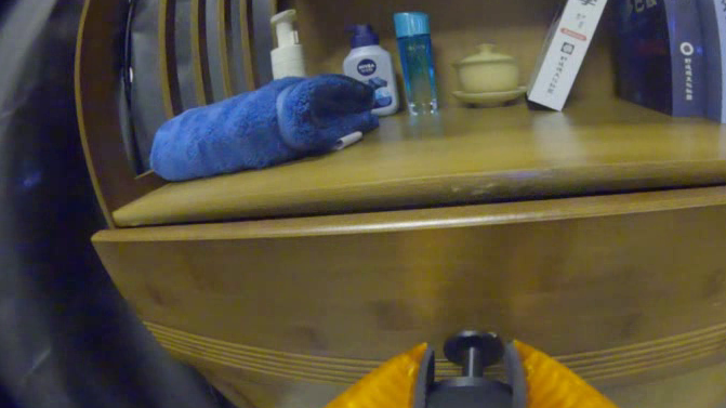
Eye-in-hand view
estimated depth of the leaning books near 682,21 ... 6.4 in
the small lidded pot near 487,75 camera depth ... 13.0 in
the slim blue bottle near 417,61 distance to camera ... 14.5 in
camera range to the tabletop near 487,159 ... 6.1 in
the slim blue bottle near 417,61–the small lidded pot near 487,75 distance ... 3.3 in
viewer distance to the folded blue towel near 259,126 ... 8.7 in
estimated depth of the spot at 328,7 ... 17.4 in
